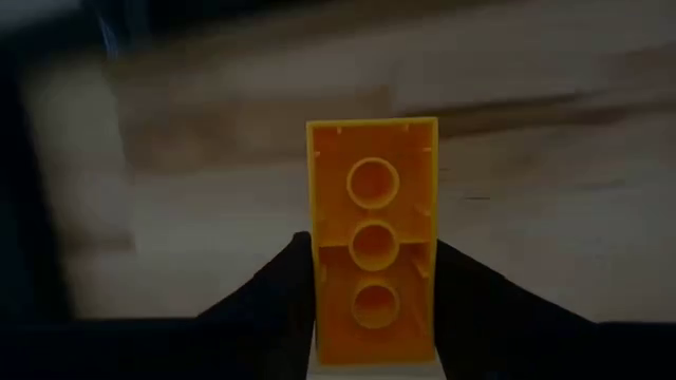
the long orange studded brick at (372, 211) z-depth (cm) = 8.6
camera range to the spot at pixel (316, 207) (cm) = 8.8
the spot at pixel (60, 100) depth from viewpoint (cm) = 18.1
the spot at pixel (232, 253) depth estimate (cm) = 17.4
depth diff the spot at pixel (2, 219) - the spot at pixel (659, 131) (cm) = 5.5
